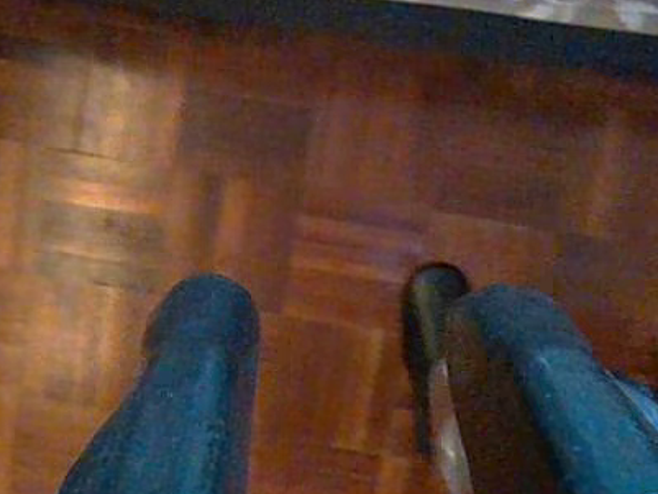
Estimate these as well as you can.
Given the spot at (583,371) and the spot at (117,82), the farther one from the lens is the spot at (117,82).
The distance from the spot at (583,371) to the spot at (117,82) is 25.6 in.
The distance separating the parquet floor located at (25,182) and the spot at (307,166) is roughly 11.3 in.
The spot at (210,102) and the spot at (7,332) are 12.4 in apart.
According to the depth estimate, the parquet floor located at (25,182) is 26.2 in from the camera.
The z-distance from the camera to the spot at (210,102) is 25.8 in.
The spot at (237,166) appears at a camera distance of 26.0 in.
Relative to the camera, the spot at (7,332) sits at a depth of 26.2 in.
